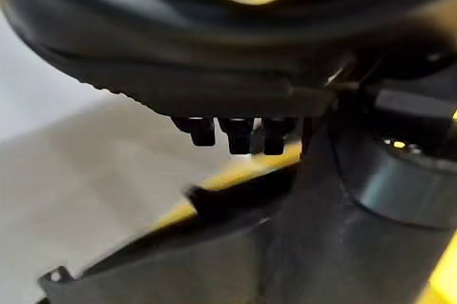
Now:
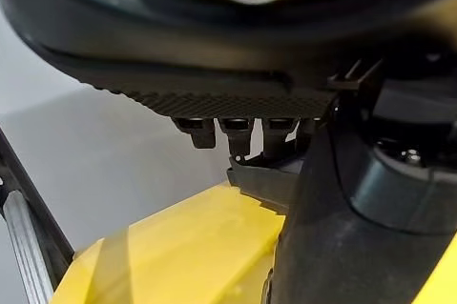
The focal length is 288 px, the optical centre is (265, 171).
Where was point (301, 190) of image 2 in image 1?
on the gripper
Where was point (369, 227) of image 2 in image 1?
on the gripper
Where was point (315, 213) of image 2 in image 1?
on the gripper
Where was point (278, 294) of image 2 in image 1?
on the gripper
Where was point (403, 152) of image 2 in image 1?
on the gripper
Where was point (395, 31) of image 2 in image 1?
on the gripper
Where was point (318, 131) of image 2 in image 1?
on the gripper
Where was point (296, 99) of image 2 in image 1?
on the gripper
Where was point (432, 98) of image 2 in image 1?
on the gripper
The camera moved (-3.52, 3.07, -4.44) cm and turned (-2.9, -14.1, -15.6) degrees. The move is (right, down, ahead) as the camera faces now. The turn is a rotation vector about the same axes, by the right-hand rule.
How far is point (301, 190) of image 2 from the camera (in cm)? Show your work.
Match in image 1: it moves with the camera, so can't triangulate
Depth by eye: about 7.1 cm
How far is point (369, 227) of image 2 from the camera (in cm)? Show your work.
Match in image 1: it moves with the camera, so can't triangulate
Depth by eye: about 5.9 cm
